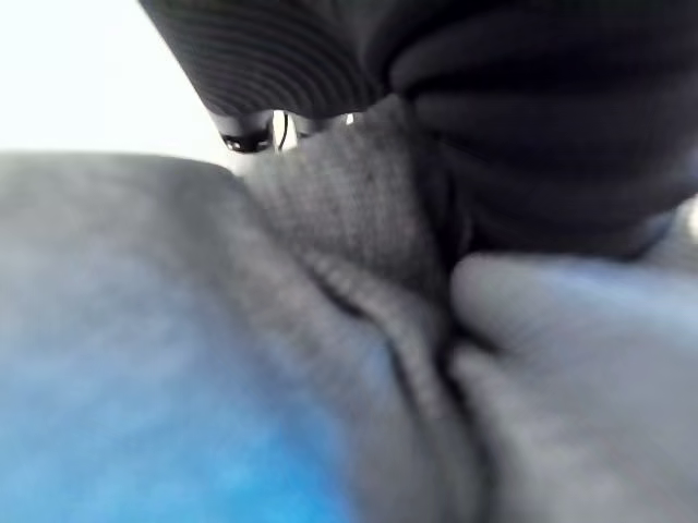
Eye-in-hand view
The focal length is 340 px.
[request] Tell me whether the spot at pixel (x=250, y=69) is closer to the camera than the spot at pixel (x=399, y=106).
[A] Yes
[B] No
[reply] B
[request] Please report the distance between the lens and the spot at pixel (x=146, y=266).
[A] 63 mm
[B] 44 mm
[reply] A
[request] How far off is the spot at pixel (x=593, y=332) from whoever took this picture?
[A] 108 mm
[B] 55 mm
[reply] B
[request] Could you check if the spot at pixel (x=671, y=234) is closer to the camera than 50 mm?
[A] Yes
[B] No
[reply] B
